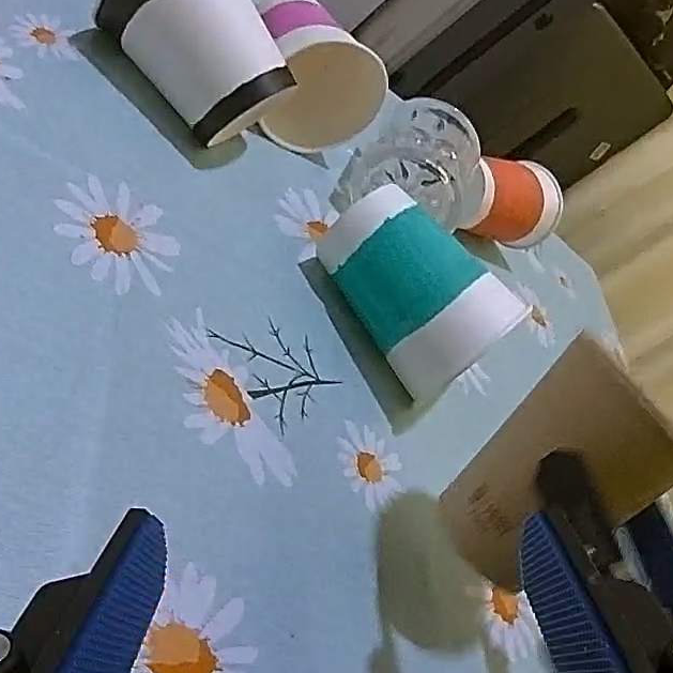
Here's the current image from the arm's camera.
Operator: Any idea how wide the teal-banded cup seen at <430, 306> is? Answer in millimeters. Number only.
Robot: 60
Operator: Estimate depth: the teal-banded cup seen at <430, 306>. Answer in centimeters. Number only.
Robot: 29.4
